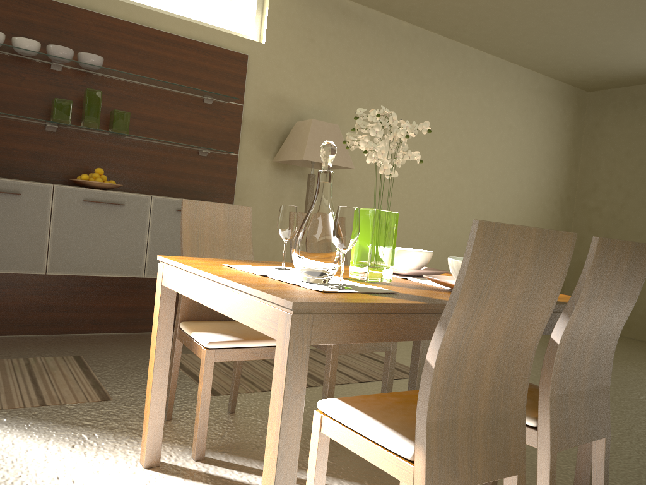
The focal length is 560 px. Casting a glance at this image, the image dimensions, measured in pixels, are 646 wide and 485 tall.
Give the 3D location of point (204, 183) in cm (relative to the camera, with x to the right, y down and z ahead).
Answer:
(-94, -46, 440)

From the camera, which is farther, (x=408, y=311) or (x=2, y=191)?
(x=2, y=191)

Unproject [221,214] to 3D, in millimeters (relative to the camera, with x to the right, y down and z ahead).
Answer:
(-485, -134, 2662)

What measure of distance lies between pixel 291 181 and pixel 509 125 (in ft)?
9.72

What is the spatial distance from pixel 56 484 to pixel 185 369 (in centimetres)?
151

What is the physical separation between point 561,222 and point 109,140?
555cm

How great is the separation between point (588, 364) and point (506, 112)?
5.15 meters

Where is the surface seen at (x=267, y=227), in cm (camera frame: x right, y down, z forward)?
(-48, -13, 479)

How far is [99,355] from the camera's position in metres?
3.52

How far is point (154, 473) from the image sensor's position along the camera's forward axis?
2.05 metres

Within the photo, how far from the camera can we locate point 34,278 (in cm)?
380

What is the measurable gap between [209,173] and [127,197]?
32.5 inches

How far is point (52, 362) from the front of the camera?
10.7ft

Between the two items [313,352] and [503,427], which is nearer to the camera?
[503,427]

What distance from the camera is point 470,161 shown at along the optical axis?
610 cm

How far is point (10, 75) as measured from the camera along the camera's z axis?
362 cm

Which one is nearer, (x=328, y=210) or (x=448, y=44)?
(x=328, y=210)

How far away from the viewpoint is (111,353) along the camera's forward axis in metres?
3.59

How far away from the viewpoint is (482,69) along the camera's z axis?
6080 millimetres

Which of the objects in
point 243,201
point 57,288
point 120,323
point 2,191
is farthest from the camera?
point 243,201

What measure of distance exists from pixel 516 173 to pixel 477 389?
223 inches

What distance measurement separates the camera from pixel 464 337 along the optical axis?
128 cm

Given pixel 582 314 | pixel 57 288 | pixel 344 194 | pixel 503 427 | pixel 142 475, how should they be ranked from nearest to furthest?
pixel 503 427, pixel 582 314, pixel 142 475, pixel 57 288, pixel 344 194
